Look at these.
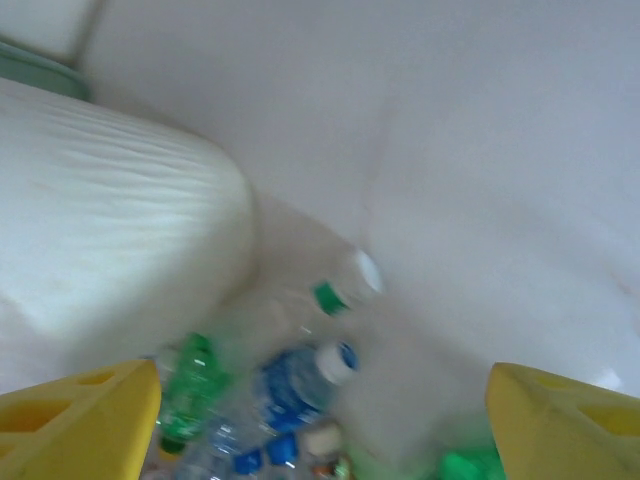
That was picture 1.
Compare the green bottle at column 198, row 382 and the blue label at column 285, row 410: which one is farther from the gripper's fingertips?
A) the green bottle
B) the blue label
A) the green bottle
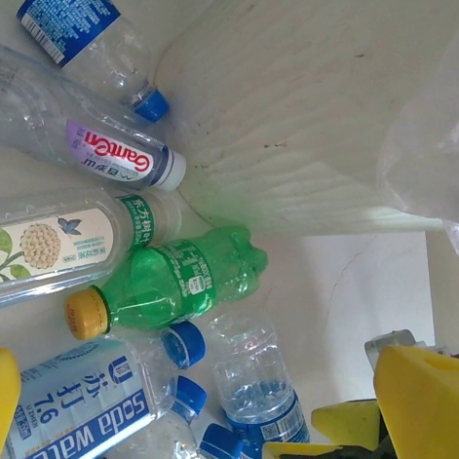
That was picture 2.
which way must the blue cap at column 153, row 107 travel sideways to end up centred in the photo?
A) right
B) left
A) right
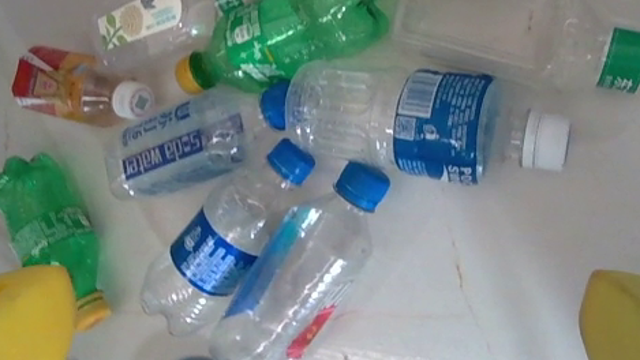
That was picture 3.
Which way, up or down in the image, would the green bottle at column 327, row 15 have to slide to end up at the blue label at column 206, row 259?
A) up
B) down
B) down
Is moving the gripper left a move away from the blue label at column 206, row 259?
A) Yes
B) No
B) No
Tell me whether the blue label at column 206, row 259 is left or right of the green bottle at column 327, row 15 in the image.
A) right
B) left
B) left
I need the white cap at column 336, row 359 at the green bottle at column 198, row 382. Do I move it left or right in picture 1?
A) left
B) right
A) left
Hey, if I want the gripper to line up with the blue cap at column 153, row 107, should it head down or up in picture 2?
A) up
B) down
A) up
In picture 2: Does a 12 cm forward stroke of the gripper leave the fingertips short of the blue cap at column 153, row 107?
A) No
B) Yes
B) Yes
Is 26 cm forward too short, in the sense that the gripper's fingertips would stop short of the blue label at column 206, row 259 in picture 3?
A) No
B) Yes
A) No
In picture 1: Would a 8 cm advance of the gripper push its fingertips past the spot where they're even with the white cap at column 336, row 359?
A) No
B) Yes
A) No
